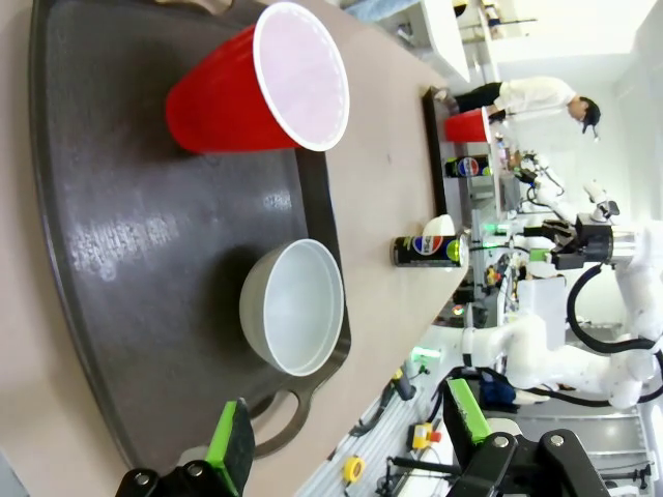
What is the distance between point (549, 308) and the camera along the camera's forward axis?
7.866 ft

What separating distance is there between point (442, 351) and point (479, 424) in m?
1.003

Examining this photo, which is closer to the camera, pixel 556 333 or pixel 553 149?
pixel 556 333

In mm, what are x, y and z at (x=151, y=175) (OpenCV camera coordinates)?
(-124, -54, 235)

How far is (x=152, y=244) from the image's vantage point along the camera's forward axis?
0.779ft

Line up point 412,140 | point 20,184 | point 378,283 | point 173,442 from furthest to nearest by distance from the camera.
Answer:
point 412,140 > point 378,283 > point 173,442 > point 20,184

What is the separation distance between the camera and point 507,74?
331.8 centimetres

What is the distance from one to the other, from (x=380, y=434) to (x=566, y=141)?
174.34 inches

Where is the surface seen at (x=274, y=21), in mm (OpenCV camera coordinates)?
(-34, -139, 192)

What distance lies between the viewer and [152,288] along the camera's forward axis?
236 millimetres

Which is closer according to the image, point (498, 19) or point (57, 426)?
point (57, 426)

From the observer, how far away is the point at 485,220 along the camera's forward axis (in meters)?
2.482

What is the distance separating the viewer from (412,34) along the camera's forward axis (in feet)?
3.323

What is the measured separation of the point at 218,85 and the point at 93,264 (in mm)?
131

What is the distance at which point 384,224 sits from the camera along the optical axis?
58.2 centimetres

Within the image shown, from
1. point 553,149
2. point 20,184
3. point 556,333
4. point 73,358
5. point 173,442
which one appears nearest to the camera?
point 20,184

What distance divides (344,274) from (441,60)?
0.959 m

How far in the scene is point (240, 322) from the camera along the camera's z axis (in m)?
0.310

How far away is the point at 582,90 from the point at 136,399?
504.6 cm

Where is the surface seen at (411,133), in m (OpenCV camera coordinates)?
(0.160, -0.241, 0.709)

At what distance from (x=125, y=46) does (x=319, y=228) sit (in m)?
0.260

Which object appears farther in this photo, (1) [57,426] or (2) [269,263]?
(2) [269,263]

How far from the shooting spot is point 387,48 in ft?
2.054
